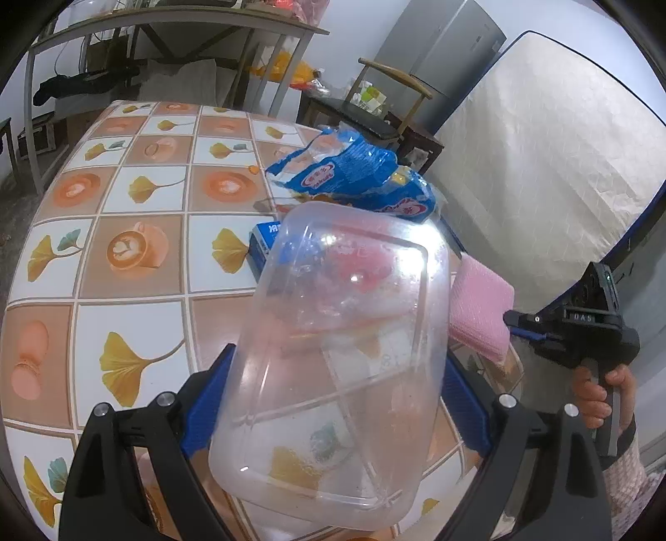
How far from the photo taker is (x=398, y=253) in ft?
0.37

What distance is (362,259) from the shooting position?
0.11m

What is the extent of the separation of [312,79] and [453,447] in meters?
2.06

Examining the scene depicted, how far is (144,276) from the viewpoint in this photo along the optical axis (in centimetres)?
15.9

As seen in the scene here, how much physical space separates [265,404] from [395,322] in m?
0.06

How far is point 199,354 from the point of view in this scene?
0.15 metres

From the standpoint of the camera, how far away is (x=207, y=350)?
155 millimetres

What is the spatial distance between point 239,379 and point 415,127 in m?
1.62

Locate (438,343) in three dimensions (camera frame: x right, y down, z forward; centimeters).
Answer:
(4.2, 2.5, 9.3)

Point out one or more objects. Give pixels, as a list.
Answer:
- clear plastic container [333,354]

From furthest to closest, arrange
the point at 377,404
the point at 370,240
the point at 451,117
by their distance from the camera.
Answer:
the point at 451,117 → the point at 370,240 → the point at 377,404

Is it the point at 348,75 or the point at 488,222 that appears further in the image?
the point at 348,75

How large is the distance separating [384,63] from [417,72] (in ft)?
1.28

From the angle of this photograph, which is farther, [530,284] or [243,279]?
[530,284]

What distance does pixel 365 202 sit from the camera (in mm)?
280

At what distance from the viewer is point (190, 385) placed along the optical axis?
0.250 feet

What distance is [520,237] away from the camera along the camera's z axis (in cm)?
115.9

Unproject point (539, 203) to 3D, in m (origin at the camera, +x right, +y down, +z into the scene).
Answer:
(1.157, -0.428, 1.035)
